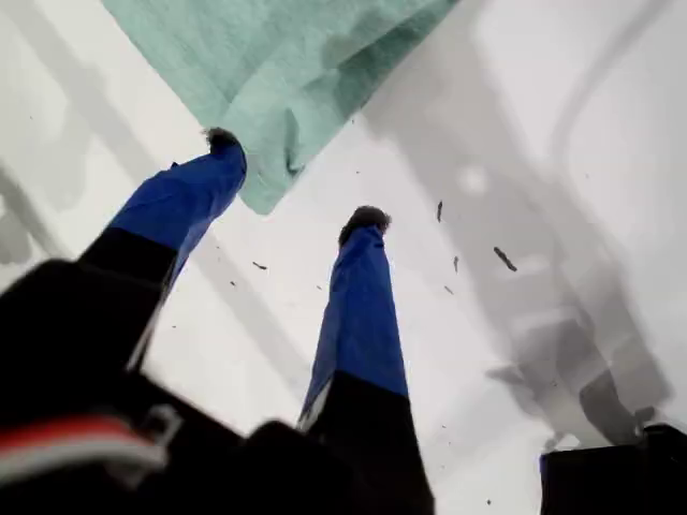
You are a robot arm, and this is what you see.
What distance is point 540,171 from the camera at (centimeters)?
Answer: 23.7 centimetres
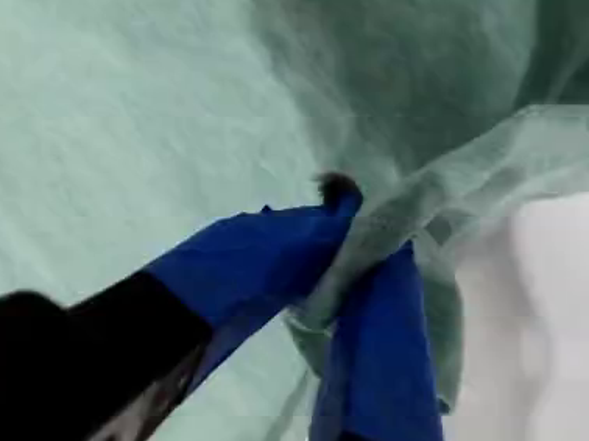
What distance is point 525,418 from the camera at (centimeters)?
Answer: 26.0 centimetres
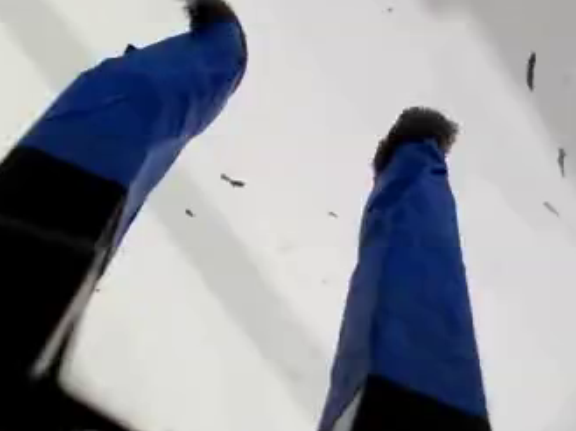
What distance is point 259,288 from the camera at (centimeters)?
Answer: 35.0 centimetres
